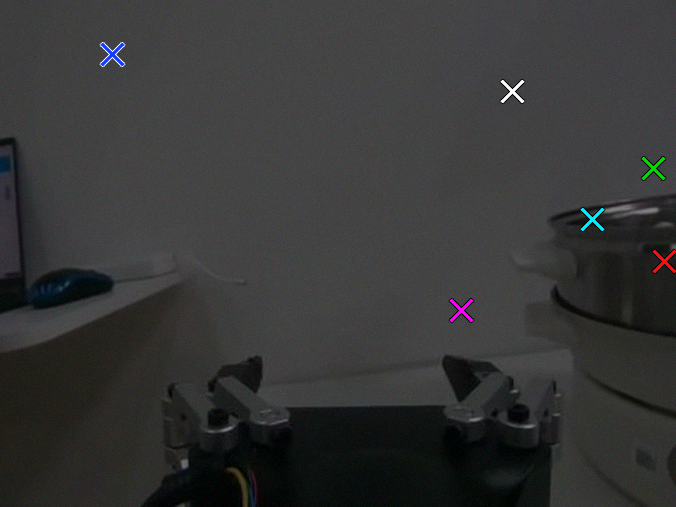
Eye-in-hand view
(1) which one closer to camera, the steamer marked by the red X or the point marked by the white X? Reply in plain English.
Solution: Depth-wise, of the steamer marked by the red X and the point marked by the white X, the nearer is the steamer marked by the red X.
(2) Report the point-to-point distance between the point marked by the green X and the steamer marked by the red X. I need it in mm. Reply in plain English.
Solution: Between the point marked by the green X and the steamer marked by the red X, the distance is 461 millimetres.
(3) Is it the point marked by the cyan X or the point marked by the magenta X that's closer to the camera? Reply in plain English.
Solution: Of the point marked by the cyan X and the point marked by the magenta X, the camera is closer to the point marked by the cyan X.
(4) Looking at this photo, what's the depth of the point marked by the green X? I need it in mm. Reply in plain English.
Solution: The camera sees the point marked by the green X at a depth of 668 millimetres.
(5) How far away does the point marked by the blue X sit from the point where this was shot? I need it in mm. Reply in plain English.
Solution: The point marked by the blue X sits 685 millimetres from the camera.
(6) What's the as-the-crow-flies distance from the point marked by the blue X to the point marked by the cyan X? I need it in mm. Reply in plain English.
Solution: The distance of the point marked by the blue X from the point marked by the cyan X is about 698 millimetres.
